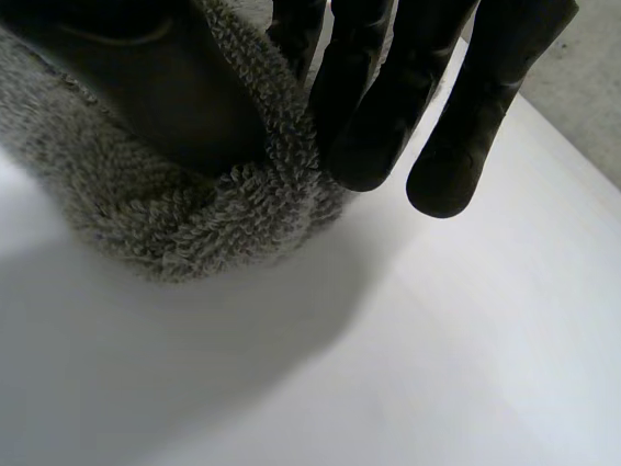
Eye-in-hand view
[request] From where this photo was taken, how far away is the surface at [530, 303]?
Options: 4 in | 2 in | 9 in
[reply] 9 in
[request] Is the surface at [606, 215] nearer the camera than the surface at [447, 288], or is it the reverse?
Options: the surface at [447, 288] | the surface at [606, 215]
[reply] the surface at [447, 288]
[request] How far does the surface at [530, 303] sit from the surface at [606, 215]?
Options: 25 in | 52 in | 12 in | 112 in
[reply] 12 in
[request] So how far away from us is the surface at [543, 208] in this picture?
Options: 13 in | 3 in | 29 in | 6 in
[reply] 13 in
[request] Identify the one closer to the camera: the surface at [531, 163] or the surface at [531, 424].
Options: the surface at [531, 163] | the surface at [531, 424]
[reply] the surface at [531, 424]
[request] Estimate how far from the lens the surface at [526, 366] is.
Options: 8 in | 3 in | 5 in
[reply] 8 in
